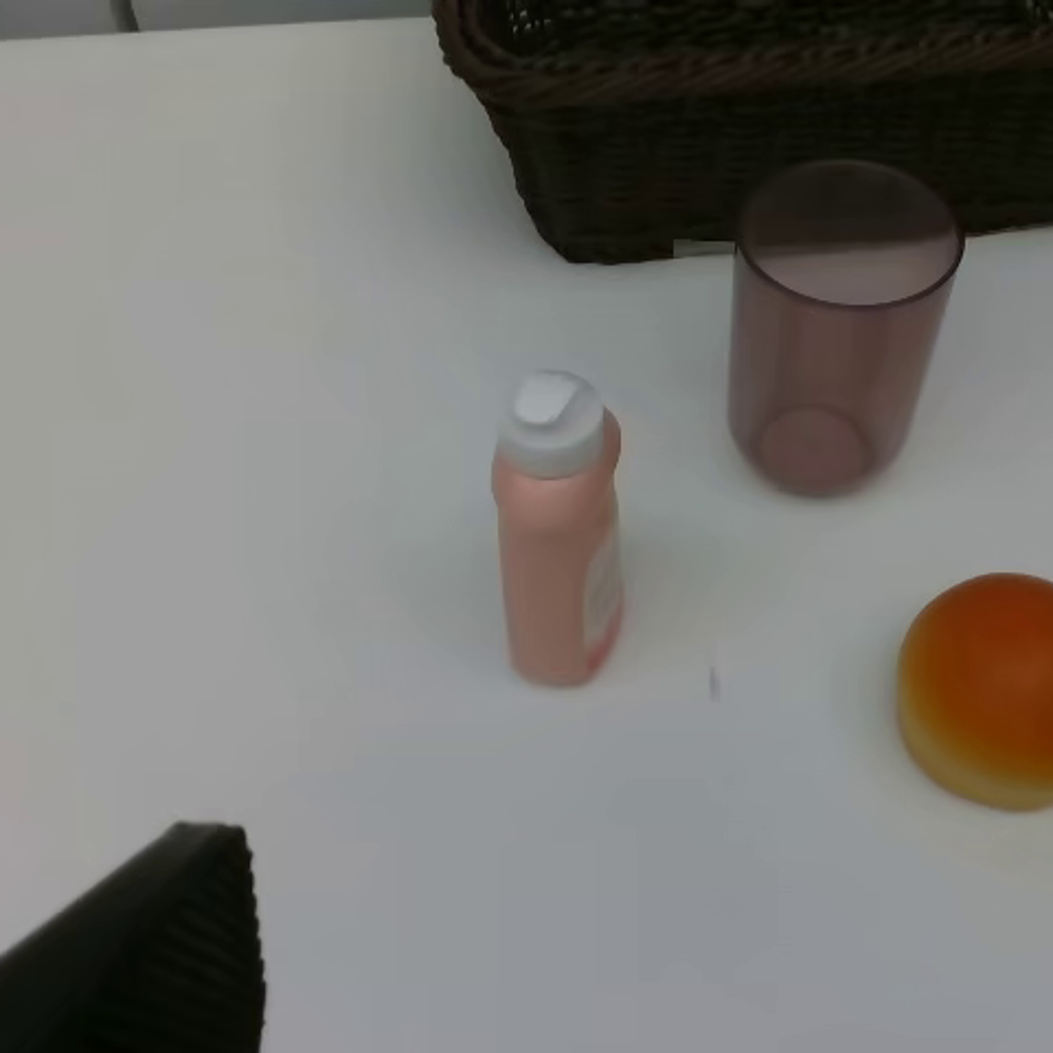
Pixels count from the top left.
<question>Which sits further from the lens, the red-orange round fruit at (1014, 687) or the dark brown basket at (812, 132)?</question>
<answer>dark brown basket</answer>
<question>The pink white-capped bottle at (560, 538): how wide, in cm? Round it. Number only.</question>
<answer>3</answer>
<question>Please work out how wide the translucent purple cup at (845, 330) is. (in cm) Round it. Number only.</question>
<answer>6</answer>
<question>Between the translucent purple cup at (845, 330) and the dark brown basket at (812, 132), what's the distance, in cm? Round it. Number only.</question>
<answer>13</answer>
<question>I need the length of the translucent purple cup at (845, 330). (in cm) Round it. Number only.</question>
<answer>11</answer>
<question>For this image, determine the depth of the translucent purple cup at (845, 330). (in cm) Round it. Number only.</question>
<answer>39</answer>
<question>So how far away from us is the pink white-capped bottle at (560, 538) in this picture, in cm? Round it. Number only.</question>
<answer>35</answer>
